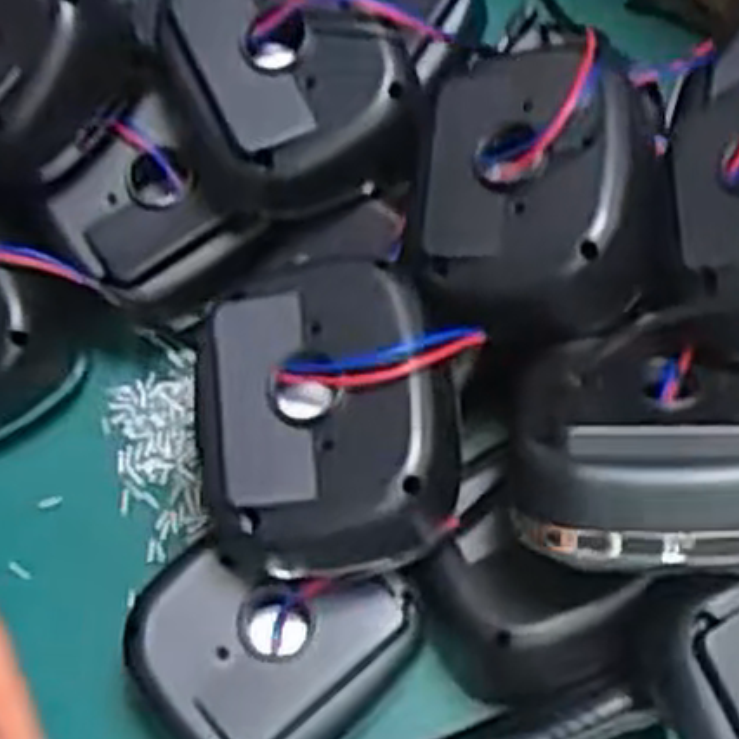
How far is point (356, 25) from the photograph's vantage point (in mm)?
525

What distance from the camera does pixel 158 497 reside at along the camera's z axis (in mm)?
614

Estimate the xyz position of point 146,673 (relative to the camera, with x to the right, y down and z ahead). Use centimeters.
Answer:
(-8.6, 11.8, 51.8)

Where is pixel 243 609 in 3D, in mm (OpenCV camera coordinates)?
(-49, 96, 524)

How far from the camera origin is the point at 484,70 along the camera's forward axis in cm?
52.7

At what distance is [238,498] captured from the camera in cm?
47.3

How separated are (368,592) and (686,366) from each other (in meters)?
0.16

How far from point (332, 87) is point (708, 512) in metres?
0.23

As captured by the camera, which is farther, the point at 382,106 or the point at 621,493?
the point at 382,106

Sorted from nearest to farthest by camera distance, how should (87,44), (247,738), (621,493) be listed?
(621,493)
(247,738)
(87,44)

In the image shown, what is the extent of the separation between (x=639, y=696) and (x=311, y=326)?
0.20 m

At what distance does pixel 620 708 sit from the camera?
1.734ft

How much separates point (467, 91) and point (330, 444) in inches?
6.28

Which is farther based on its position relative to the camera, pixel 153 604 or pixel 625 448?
pixel 153 604

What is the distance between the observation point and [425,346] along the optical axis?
47.0 centimetres

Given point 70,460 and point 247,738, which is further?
point 70,460

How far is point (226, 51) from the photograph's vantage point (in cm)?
53.5

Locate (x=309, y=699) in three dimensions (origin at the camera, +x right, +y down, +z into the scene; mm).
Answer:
(-23, 130, 517)

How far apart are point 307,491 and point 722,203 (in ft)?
0.61

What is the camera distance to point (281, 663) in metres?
0.52

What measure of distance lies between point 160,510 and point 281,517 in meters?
0.15

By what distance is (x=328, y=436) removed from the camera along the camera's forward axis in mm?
475

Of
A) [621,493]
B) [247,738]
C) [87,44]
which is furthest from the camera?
[87,44]
